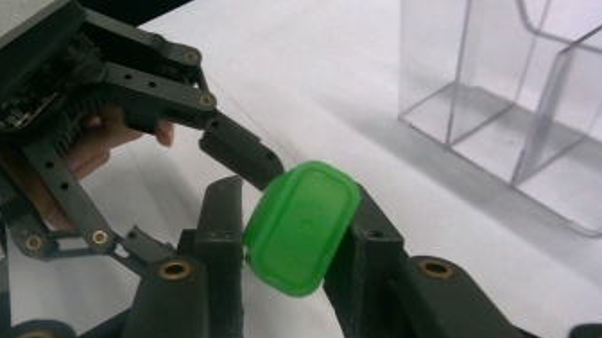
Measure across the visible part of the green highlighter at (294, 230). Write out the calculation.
True size ≈ 2.7 cm
Edge pixels: (269, 282), (328, 164)
Size in the image = √((328 - 269)² + (282 - 164)²) = 132 px
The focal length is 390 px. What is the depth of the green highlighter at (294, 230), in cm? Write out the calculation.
Depth = focal length · true size / size in the image = 390 · 2.7 / 132 = 8.0 cm
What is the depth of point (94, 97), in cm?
16.4
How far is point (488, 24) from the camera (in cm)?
16.4
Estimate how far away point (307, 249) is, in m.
0.08
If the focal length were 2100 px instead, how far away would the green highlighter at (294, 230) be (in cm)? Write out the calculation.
Depth = focal length · true size / size in the image = 2100 · 2.7 / 132 = 43.0 cm
